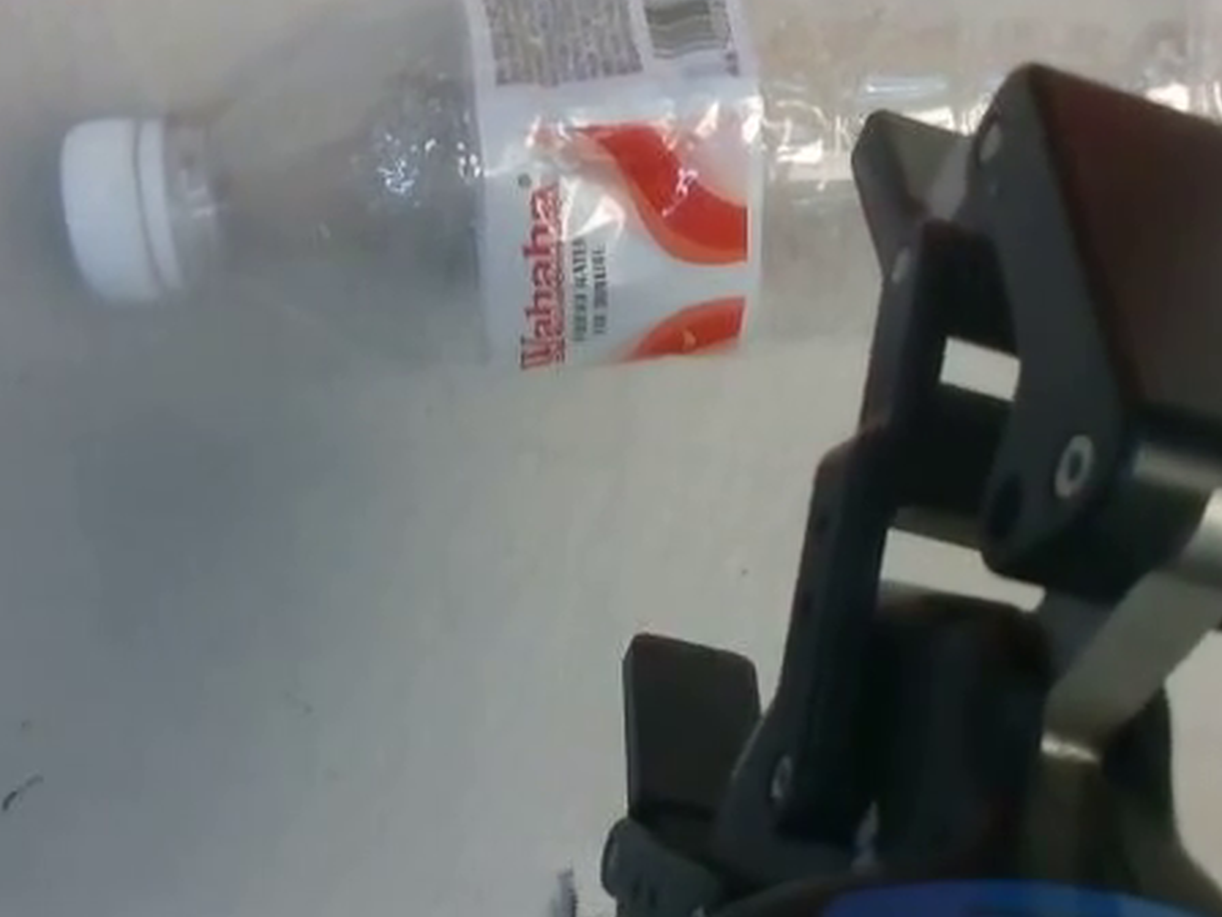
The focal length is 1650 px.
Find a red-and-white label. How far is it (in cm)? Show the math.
Position in the image: (617, 77)
Edges: (485, 174), (759, 155)
Span in pixels = sqrt((759 - 485)^2 + (174 - 155)^2) = 275 px
True span ≈ 4.6 cm
Depth = focal length * true span / span in pixels = 1650 * 4.6 / 275 = 27.6 cm
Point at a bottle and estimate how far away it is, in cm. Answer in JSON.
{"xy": [514, 173], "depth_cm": 27.7}
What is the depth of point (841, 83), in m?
0.280
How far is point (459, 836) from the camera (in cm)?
47.3
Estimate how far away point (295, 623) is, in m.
0.412
